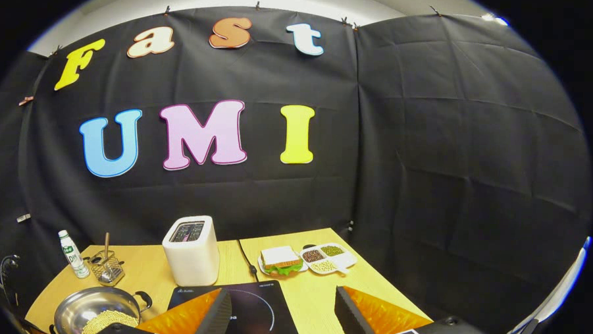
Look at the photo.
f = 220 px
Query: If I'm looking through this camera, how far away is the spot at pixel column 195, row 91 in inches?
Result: 31.6 inches
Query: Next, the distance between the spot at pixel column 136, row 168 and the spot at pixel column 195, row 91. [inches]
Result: 18.3 inches
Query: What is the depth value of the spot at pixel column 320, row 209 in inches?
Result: 42.0 inches
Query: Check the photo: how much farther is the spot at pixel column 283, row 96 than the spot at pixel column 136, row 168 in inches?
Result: 8.0 inches
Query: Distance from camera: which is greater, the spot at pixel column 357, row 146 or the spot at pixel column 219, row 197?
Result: the spot at pixel column 357, row 146
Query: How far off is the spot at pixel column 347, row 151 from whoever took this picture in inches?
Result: 43.0 inches
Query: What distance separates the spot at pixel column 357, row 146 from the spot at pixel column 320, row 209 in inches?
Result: 16.7 inches
